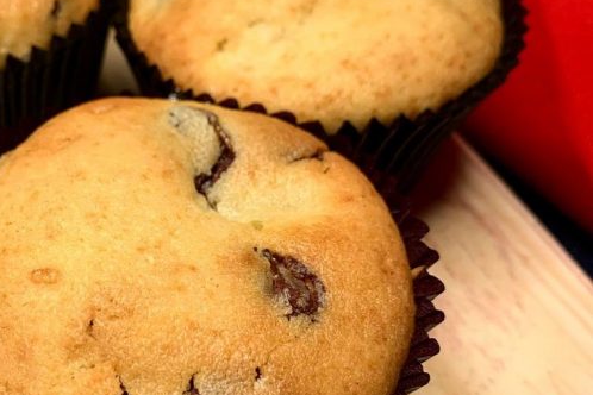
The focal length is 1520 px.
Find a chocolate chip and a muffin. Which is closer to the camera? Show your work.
Chocolate chip: pixel (222, 140), depth ≈ 20.4 cm
Muffin: pixel (155, 318), depth ≈ 18.3 cm
Compare the depths: 18.3 < 20.4
Closer: muffin
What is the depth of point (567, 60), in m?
0.253
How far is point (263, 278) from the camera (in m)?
0.188
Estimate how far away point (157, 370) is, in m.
0.181
